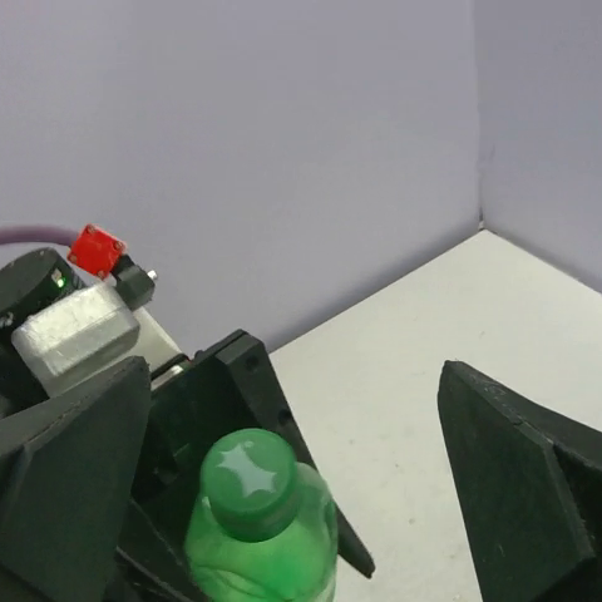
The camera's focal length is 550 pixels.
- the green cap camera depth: 166 mm
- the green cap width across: 30 mm
